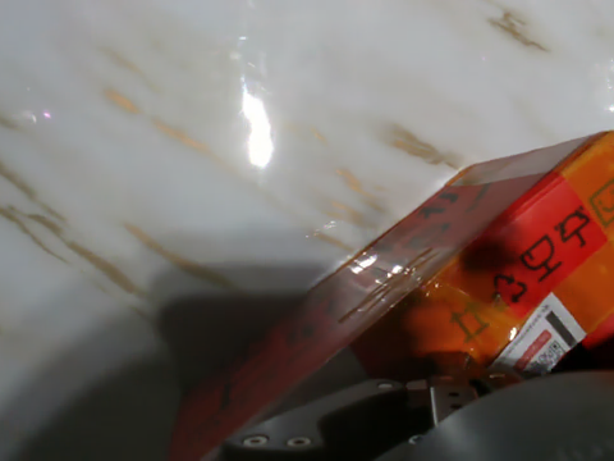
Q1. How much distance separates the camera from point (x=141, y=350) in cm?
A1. 33.3 cm

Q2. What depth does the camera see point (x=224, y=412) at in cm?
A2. 23.6 cm

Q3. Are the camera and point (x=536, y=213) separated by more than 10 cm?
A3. yep

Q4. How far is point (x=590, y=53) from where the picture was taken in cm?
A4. 36.0 cm

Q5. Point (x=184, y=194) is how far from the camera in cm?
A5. 33.1 cm

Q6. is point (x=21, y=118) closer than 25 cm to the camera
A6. nope

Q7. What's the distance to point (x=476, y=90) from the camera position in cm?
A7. 35.2 cm

